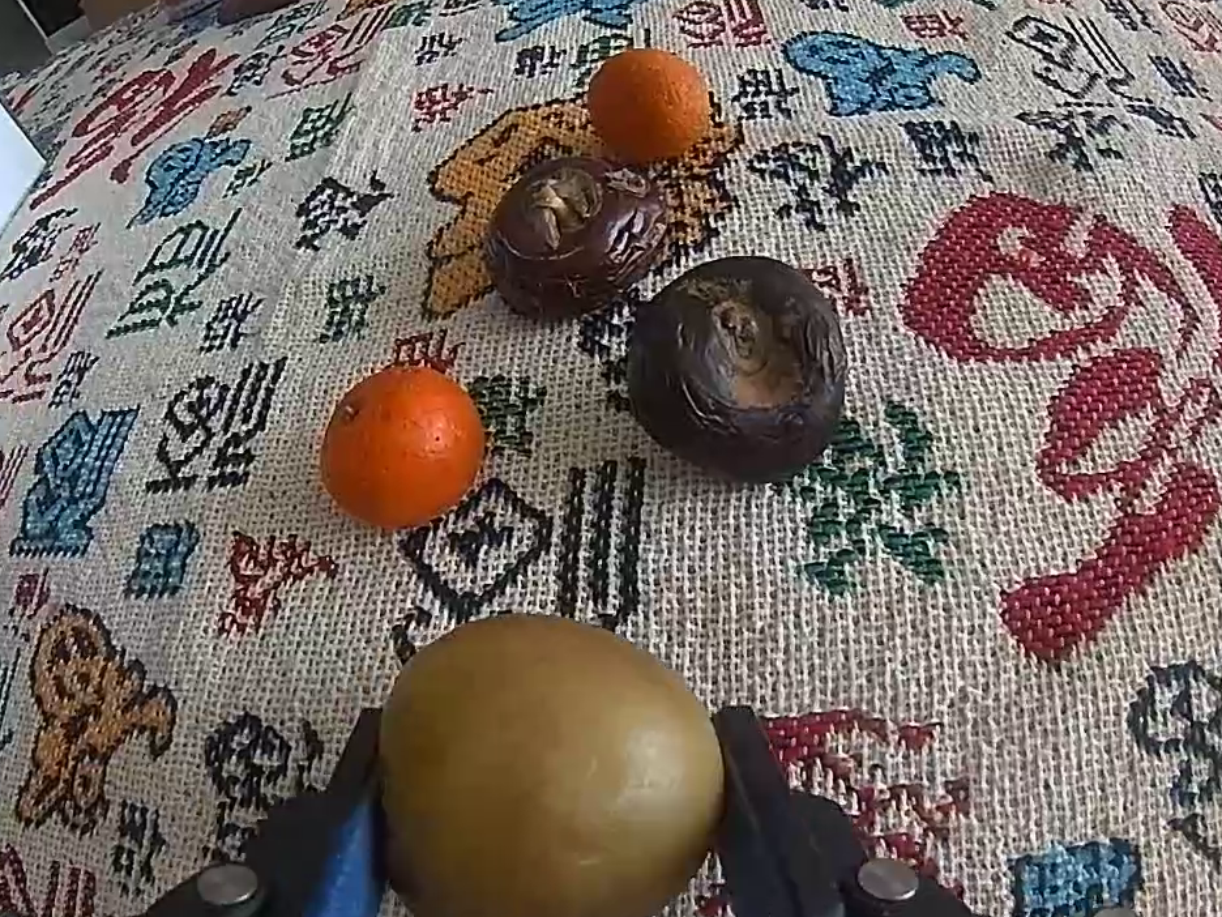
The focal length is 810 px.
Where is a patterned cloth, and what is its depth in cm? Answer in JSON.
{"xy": [1166, 583], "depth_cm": 11.5}
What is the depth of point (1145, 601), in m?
0.12
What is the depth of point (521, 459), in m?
0.17
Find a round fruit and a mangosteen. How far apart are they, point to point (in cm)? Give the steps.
Round fruit: at (550, 771), depth ≈ 9.1 cm
Mangosteen: at (738, 346), depth ≈ 13.4 cm
Offset in the image plane ≈ 6.8 cm
Depth offset = 13.4 - 9.1 = 4.3 cm
Total distance = √(offset in the image plane² + depth offset²) = √(6.8² + 4.3²) = 8.0 cm
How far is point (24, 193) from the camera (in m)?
0.34
